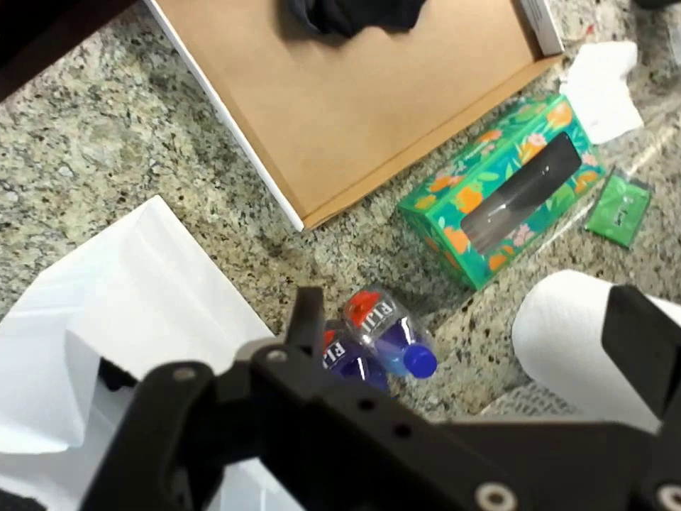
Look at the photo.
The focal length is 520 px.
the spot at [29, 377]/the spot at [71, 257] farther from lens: The spot at [71, 257]
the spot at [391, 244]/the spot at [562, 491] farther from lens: The spot at [391, 244]
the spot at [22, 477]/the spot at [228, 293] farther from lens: The spot at [228, 293]
